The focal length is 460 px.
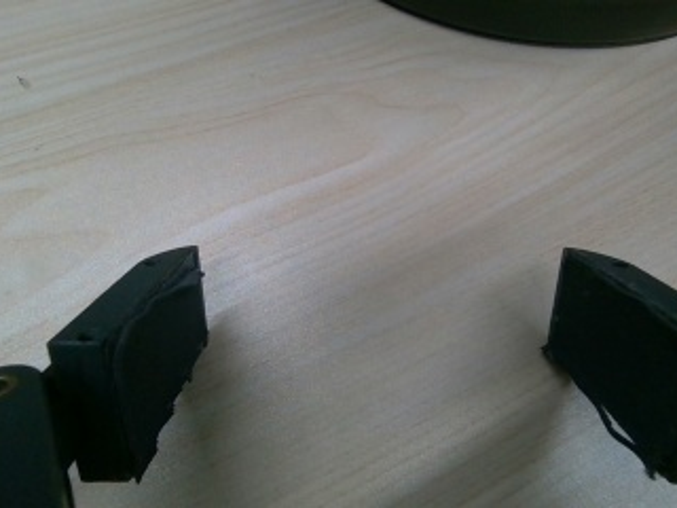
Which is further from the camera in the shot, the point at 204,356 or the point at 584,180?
the point at 584,180

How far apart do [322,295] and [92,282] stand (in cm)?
5.7

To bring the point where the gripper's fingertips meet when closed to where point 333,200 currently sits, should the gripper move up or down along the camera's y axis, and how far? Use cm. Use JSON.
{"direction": "up", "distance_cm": 2.2}

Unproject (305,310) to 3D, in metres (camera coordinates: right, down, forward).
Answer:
(-0.008, 0.013, 0.111)

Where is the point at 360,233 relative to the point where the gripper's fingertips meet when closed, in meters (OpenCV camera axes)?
(-0.004, -0.013, 0.007)

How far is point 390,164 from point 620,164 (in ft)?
0.220

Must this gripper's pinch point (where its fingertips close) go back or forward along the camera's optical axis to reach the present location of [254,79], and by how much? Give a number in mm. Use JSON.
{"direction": "forward", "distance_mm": 32}

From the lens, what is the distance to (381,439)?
9.8 cm

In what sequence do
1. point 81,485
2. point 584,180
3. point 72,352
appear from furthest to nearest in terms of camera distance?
point 584,180, point 81,485, point 72,352

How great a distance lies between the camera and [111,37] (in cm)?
15.5

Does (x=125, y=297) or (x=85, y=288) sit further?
(x=85, y=288)

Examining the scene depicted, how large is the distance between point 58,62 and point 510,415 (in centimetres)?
16.9

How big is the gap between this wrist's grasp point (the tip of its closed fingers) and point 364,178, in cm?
3.2

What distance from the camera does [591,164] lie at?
0.132 m

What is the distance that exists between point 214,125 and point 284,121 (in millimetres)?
21

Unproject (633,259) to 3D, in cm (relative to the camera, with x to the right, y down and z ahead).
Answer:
(7.7, 0.1, 11.8)

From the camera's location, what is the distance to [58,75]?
0.479ft

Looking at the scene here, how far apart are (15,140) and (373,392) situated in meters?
0.124

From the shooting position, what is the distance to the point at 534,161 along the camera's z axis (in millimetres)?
132

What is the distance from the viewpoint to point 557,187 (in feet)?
0.420

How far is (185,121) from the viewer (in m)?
0.137

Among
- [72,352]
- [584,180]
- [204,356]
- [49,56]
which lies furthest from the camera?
[49,56]

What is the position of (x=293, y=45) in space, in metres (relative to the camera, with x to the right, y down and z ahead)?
(-0.015, -0.070, 0.153)

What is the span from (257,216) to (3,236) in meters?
0.066

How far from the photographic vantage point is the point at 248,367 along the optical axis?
105 mm

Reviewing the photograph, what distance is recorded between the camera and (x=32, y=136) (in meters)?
0.134

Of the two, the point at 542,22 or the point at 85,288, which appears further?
the point at 542,22
